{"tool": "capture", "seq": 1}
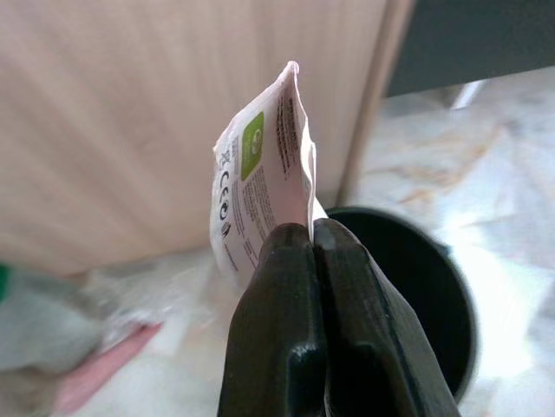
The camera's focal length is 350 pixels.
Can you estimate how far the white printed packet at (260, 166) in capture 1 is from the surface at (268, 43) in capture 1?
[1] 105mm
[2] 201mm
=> [2]
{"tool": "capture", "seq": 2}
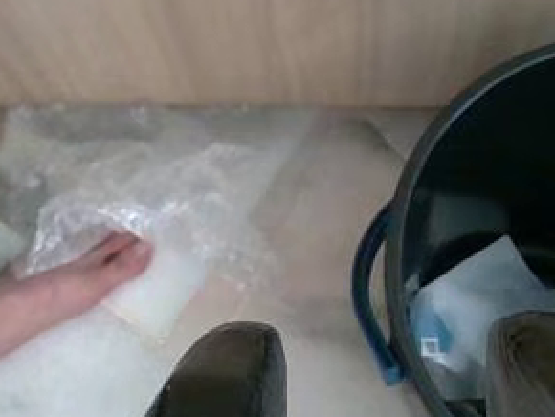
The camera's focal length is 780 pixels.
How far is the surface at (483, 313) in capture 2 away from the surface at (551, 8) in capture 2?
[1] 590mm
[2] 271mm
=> [2]
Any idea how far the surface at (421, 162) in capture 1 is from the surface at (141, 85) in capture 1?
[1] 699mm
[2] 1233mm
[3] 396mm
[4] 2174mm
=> [1]
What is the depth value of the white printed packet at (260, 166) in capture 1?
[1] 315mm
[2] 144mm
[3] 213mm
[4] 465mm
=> [2]
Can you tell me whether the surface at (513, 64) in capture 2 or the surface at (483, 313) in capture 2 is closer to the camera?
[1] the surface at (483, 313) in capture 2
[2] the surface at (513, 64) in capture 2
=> [2]
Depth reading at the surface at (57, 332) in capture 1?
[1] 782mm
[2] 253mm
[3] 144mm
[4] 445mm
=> [1]
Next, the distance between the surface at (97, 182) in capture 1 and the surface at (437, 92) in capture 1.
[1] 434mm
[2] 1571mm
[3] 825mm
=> [3]
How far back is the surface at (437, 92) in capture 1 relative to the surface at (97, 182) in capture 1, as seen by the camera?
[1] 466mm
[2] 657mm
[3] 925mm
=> [1]
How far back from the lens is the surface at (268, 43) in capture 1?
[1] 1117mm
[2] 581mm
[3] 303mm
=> [3]
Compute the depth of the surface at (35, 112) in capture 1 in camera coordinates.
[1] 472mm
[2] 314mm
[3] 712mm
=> [2]
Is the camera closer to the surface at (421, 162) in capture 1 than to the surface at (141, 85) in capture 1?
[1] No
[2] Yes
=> [1]
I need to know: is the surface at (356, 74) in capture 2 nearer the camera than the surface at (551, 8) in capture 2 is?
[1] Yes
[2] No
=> [2]
